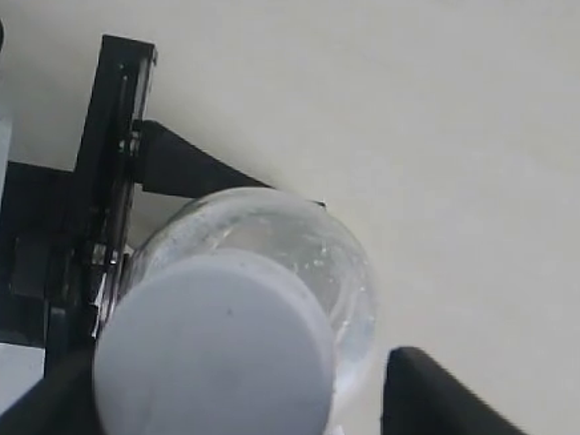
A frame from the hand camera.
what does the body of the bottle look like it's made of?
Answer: it looks like clear plastic.
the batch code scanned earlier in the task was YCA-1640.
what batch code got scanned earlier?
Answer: YCA-1640
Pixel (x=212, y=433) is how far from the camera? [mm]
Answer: 102 millimetres
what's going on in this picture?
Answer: a clear bottle with a white cap is seen from above between the black fingers of a gripper, over a plain pale surface.
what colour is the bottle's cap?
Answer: white
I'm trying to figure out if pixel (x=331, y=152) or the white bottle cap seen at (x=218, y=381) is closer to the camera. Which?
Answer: the white bottle cap seen at (x=218, y=381)
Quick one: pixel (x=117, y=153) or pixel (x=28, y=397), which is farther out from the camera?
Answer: pixel (x=117, y=153)
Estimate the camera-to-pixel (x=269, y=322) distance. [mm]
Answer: 102 millimetres
